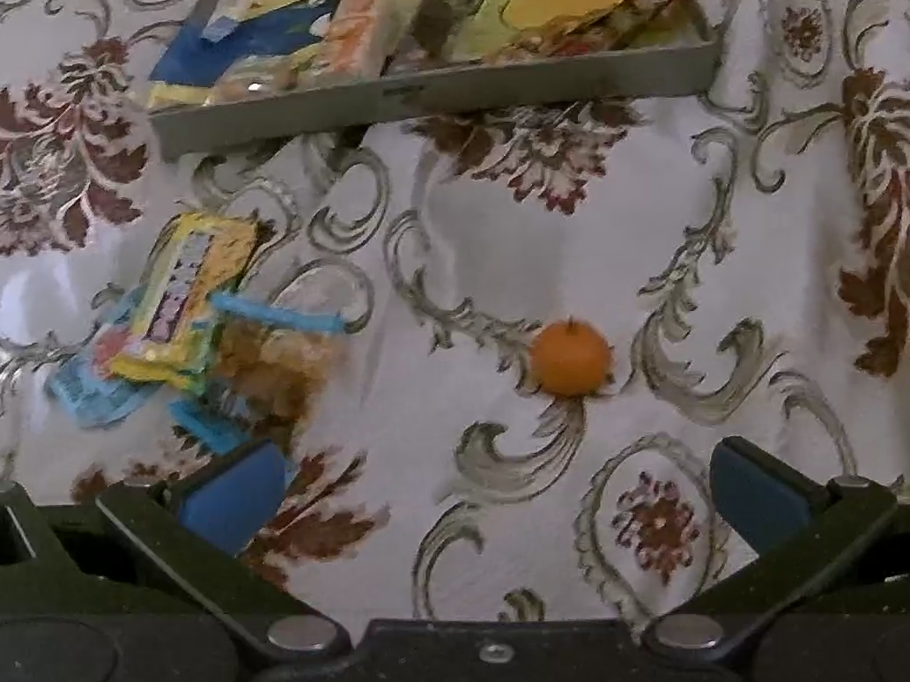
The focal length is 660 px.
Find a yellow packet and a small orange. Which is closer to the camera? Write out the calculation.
Yellow packet: pixel (181, 302), depth ~ 32.5 cm
Small orange: pixel (571, 357), depth ~ 29.6 cm
Depths: 29.6 < 32.5
Closer to the camera: small orange
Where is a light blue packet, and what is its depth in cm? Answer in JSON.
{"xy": [89, 391], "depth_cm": 30.7}
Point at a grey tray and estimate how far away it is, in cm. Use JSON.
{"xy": [436, 91], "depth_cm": 36.6}
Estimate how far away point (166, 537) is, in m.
0.07
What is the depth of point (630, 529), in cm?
22.4
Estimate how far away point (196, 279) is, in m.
0.33
